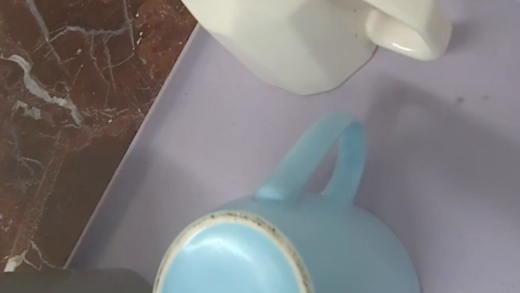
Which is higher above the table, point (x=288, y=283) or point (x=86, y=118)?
Point (x=288, y=283)
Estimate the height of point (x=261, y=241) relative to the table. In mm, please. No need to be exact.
106 millimeters
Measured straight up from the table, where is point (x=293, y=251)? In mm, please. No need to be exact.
106 millimeters
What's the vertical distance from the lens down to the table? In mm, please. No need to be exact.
246 millimeters
